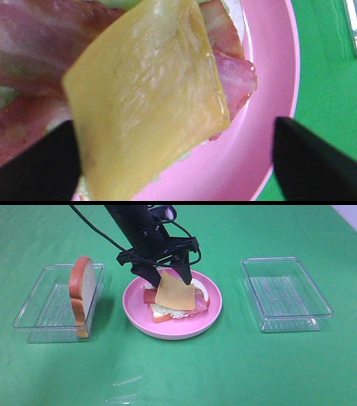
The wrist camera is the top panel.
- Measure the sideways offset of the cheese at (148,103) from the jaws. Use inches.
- left: 0.5 inches
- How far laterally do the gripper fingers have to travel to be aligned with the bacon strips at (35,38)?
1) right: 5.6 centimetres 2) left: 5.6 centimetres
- 2
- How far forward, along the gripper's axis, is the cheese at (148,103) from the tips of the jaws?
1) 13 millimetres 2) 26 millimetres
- 2
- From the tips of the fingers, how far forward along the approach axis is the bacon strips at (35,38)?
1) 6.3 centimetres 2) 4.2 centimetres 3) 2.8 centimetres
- 3
